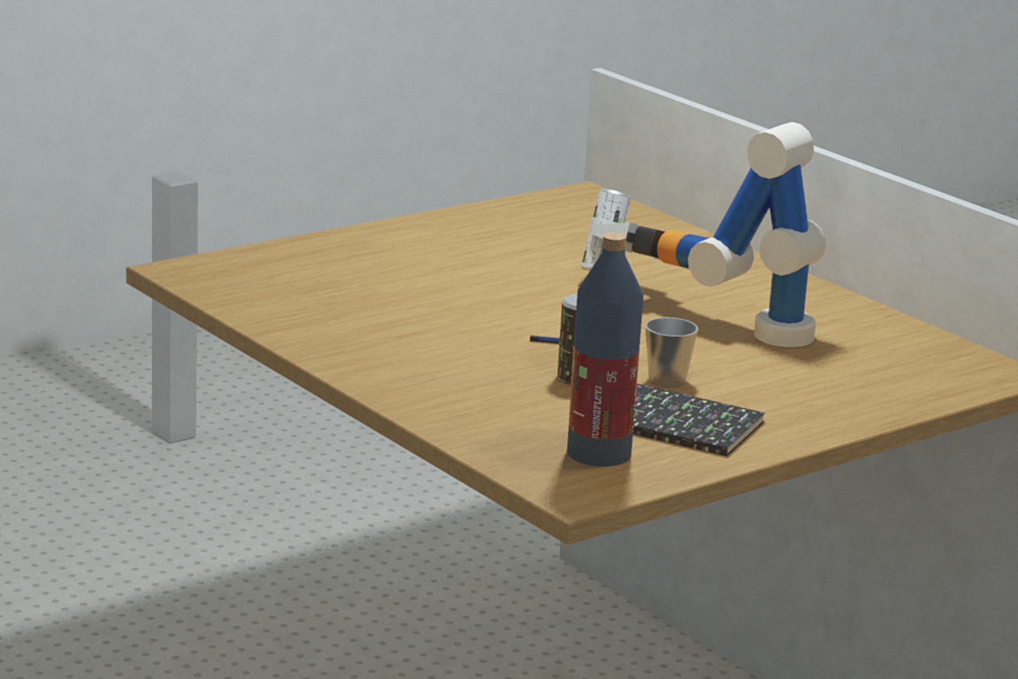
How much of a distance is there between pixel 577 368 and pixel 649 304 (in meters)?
0.652

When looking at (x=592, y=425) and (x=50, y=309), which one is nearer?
(x=592, y=425)

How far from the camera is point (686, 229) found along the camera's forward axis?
4276 millimetres

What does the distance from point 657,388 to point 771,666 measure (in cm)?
98.4

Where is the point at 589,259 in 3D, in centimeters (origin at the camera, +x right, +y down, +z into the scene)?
(12.9, -12.8, 394.4)

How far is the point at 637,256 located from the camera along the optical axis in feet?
13.542

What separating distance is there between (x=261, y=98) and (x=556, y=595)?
5.446 feet

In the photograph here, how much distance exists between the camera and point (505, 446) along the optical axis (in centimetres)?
335.5

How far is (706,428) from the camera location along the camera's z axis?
3417mm

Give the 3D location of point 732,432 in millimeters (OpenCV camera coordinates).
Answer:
(308, 128, 3409)

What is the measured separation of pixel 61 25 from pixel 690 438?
2.528m

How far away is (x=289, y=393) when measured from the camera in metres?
5.498

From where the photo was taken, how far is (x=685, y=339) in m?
3.551

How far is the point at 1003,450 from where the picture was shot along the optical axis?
3.819 m

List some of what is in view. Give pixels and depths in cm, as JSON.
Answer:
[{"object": "book", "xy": [693, 420], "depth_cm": 343.8}, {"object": "cup", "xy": [669, 351], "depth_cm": 355.4}]

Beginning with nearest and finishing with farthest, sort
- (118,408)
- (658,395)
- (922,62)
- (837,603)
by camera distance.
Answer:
(658,395), (837,603), (118,408), (922,62)

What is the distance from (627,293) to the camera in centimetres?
323.3

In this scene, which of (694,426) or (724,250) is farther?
(724,250)
